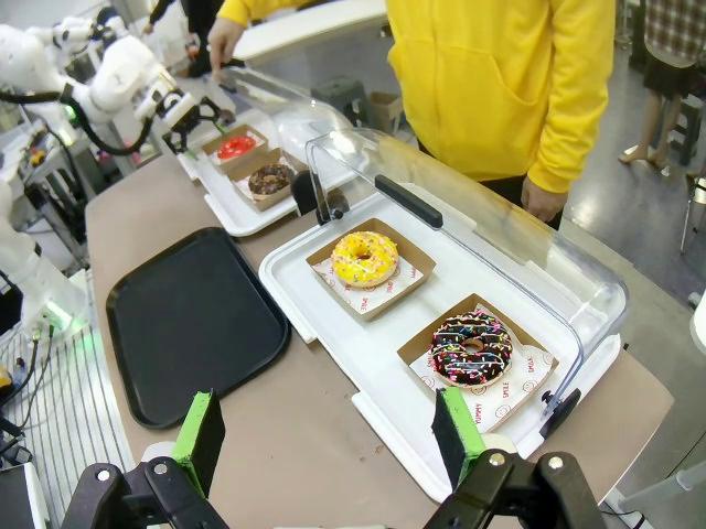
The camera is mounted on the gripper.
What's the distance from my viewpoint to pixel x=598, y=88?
16.9in from the camera.
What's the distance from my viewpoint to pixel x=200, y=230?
31.8in from the camera.
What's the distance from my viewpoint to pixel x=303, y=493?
16.4in from the camera.
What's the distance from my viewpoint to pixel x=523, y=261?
13.0in from the camera.
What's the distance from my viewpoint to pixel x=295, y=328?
22.6in from the camera.
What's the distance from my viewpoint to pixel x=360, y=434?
17.4in from the camera.
